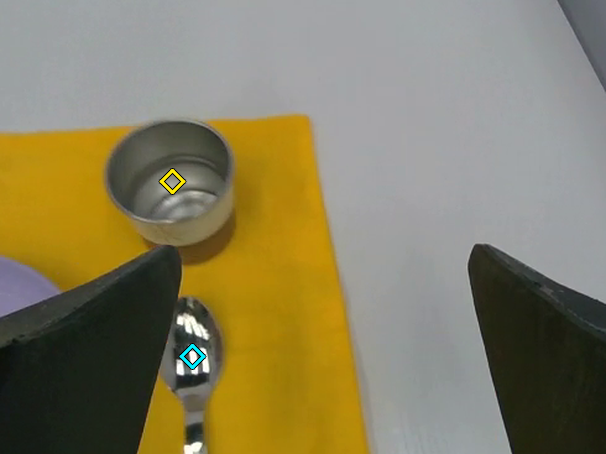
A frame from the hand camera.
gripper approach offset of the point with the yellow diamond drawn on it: 0.154 m
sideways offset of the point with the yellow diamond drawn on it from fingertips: 0.117 m left
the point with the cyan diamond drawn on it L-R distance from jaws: 0.085 m left
